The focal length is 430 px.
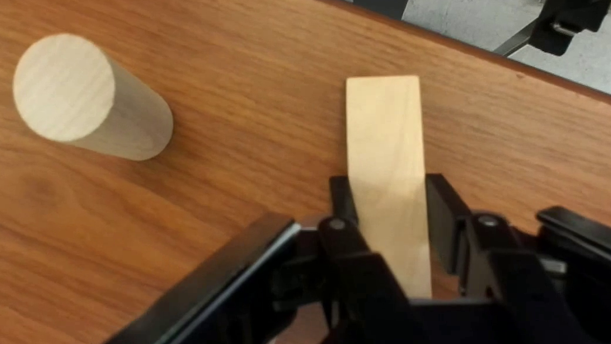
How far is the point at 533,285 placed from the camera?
0.091 meters

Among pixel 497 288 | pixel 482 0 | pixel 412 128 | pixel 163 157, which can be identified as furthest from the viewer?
pixel 482 0

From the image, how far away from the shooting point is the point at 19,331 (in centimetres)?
20.2

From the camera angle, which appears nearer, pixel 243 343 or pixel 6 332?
pixel 243 343

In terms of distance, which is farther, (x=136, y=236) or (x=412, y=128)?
(x=136, y=236)

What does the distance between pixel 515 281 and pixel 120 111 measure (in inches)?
4.78

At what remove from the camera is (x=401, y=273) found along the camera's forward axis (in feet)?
0.530

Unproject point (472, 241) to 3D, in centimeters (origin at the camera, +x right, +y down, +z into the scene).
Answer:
(4.6, 1.9, 11.9)

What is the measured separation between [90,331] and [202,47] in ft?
0.447

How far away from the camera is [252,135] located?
0.188m

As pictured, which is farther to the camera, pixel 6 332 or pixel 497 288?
pixel 6 332

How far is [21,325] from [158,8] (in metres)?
0.156

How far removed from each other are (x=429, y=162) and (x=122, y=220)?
138 mm

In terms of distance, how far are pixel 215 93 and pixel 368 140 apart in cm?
7.0

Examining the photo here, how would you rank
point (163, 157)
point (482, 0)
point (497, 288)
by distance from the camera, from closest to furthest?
point (497, 288) < point (163, 157) < point (482, 0)

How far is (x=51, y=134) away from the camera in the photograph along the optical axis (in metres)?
0.130

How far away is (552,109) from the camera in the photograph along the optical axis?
17.8cm

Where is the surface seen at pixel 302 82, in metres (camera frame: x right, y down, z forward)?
(-0.001, -0.039, 0.186)

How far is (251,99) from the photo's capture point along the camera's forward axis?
0.187 m

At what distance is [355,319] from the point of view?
0.084 meters

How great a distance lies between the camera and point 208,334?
0.087m

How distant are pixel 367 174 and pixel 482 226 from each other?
5.3cm

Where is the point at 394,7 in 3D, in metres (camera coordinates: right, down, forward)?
(0.126, -0.232, 0.598)
